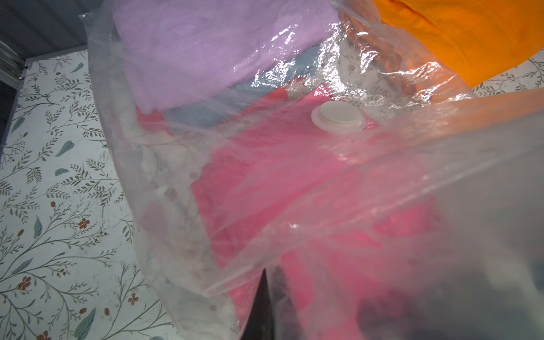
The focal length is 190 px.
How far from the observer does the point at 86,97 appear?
1.121 feet

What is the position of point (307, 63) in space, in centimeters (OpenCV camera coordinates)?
(4.5, -12.5, 23.8)

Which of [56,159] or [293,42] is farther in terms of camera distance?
[56,159]

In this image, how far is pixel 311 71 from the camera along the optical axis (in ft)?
0.791

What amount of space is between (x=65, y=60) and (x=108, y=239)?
0.366m

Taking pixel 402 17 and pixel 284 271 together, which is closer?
pixel 284 271

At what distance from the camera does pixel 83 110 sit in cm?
33.3

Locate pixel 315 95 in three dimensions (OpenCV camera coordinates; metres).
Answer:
(0.056, -0.088, 0.240)

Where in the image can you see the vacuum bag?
(365, 56)

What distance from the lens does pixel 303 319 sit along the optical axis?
0.168 m

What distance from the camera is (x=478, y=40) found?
26.1cm

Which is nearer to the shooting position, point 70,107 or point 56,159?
point 56,159

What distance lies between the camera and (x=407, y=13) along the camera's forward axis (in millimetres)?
277

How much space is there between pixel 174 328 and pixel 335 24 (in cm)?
38.6

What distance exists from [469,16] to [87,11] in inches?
25.64

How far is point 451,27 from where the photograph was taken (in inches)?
10.29

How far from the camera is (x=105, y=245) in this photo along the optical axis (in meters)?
0.255

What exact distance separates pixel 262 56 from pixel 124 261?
0.300 m
